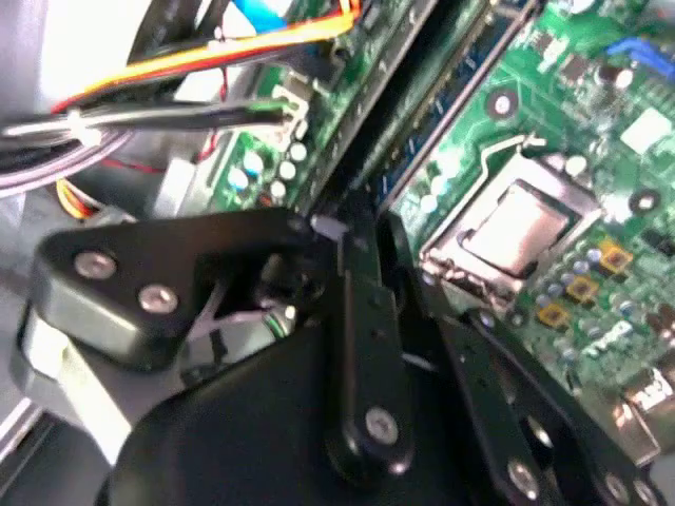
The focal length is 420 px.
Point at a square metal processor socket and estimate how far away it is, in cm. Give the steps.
Pixel: (523, 227)
Edge pixels: (490, 263), (542, 203)
Size in pixels = √((542 − 490)² + (263 − 203)²) = 79 px
Physical size ≈ 3.3 cm
Distance from the camera = focal length × physical size / size in pixels = 420 × 3.3 / 79 = 17.5 cm
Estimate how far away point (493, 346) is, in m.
0.11
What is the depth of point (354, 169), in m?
0.17
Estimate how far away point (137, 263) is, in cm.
8.2
